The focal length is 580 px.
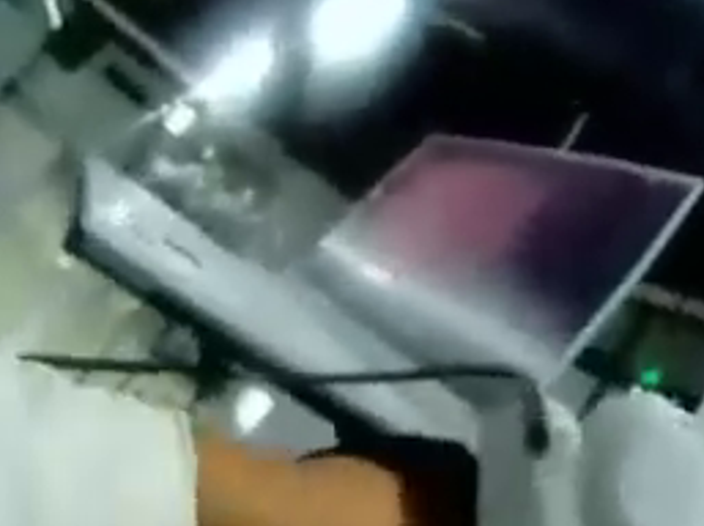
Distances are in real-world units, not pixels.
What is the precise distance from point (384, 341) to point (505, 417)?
23.1 centimetres

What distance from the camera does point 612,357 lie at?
359.7cm

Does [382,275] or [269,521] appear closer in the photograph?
[269,521]

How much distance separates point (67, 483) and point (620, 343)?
13.124 ft

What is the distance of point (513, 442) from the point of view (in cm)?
19.3

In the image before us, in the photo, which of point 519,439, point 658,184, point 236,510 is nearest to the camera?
point 236,510

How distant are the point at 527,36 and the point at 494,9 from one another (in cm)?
4.0

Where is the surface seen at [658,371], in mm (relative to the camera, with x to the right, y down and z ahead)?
(1958, 642, 3278)

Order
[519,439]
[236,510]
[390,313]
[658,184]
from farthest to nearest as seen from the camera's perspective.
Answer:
[390,313] → [658,184] → [519,439] → [236,510]

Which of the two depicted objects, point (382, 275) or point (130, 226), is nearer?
point (130, 226)

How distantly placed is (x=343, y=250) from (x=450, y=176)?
5.02 inches

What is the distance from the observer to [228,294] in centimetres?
26.5

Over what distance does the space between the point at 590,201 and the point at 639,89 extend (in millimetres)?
120

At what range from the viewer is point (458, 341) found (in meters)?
0.389

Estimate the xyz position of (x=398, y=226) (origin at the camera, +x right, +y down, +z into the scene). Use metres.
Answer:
(0.044, -0.035, 0.548)

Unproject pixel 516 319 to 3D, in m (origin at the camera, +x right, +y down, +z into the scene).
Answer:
(0.108, 0.036, 0.371)

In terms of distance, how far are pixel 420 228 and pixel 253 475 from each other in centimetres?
37.9

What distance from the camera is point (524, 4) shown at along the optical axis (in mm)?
466

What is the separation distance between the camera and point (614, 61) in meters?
0.436

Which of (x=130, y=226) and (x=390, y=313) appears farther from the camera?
(x=390, y=313)

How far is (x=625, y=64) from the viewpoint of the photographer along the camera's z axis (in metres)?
0.433

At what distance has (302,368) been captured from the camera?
26.4 centimetres

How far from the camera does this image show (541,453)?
185 millimetres
